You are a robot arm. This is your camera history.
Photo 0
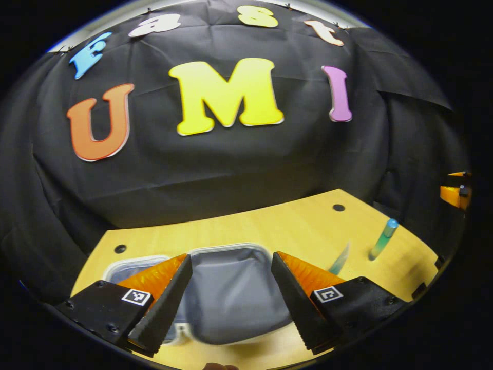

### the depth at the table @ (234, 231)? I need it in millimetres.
495 mm

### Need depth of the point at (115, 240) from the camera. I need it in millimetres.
423 mm

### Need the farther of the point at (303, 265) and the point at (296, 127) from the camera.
the point at (296, 127)

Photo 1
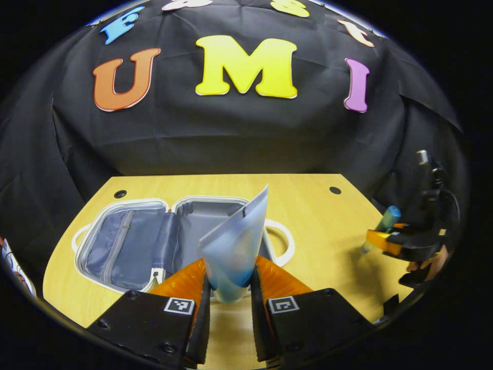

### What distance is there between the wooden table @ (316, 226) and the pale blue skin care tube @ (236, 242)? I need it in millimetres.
395 mm

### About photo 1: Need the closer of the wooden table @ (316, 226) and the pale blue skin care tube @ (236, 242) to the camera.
the pale blue skin care tube

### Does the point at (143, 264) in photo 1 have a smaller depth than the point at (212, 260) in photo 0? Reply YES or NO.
YES

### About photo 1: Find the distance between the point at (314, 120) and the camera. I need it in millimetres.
521 mm

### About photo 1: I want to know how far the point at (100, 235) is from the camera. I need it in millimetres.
241 mm

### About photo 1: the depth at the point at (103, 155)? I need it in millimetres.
477 mm

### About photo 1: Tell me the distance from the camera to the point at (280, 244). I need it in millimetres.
360 mm

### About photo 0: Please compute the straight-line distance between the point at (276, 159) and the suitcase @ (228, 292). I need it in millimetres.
466 mm

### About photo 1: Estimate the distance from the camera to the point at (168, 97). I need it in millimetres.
425 mm

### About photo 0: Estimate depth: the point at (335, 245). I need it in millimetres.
382 mm

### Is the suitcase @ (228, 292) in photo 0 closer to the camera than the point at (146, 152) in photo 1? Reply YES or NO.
YES

